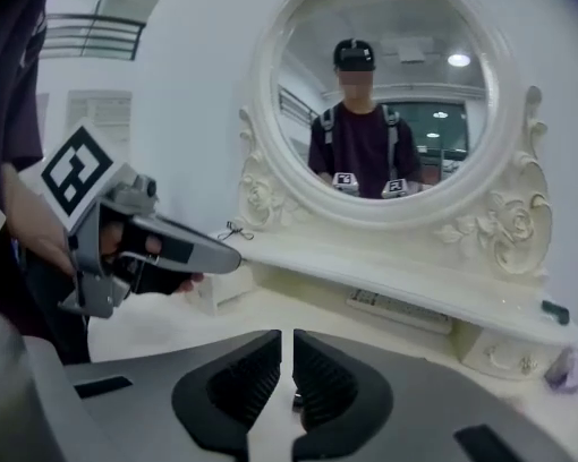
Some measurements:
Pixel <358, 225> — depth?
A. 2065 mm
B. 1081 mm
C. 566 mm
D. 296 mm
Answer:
D
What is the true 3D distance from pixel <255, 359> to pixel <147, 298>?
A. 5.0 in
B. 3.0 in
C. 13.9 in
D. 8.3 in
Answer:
C
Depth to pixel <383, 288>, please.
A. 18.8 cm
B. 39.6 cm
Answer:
A
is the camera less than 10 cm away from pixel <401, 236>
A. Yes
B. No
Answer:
B
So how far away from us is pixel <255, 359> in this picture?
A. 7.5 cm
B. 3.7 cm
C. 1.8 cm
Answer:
A
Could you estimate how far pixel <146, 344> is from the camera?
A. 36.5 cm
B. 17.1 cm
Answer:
B
